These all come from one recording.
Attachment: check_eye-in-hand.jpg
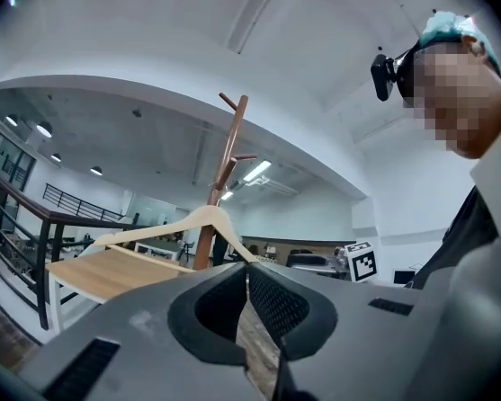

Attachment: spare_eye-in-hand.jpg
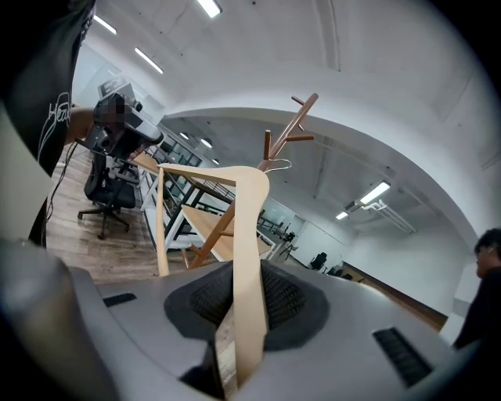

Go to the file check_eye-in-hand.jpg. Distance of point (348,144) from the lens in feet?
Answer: Depth: 6.5 ft.
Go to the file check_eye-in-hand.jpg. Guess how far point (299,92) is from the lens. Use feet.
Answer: Around 5.2 ft.
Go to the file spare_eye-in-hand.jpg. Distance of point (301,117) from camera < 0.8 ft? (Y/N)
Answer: N
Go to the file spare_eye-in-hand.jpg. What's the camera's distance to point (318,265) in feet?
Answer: Looks like 14.8 ft.
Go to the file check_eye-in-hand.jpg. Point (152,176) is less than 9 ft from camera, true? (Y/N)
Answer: N
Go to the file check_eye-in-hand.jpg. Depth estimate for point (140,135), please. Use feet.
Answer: The camera is 8.5 ft from point (140,135).
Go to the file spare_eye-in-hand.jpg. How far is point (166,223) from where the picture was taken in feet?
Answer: Looks like 4.9 ft.
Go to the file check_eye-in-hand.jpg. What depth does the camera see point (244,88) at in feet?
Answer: About 3.9 ft from the camera.
